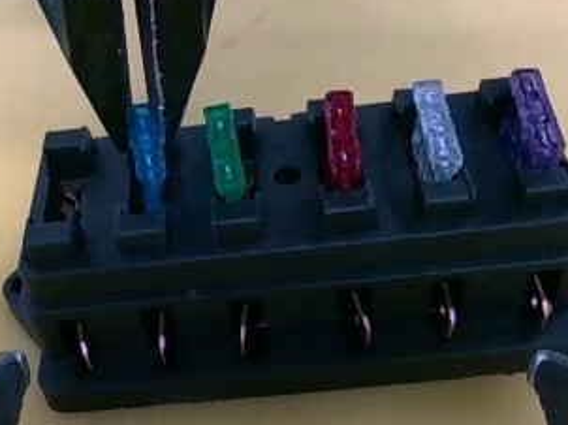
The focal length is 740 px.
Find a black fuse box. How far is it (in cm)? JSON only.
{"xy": [307, 254], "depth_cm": 11.7}
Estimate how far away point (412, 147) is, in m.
0.125
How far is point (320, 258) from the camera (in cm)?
11.8
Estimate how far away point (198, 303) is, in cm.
12.3
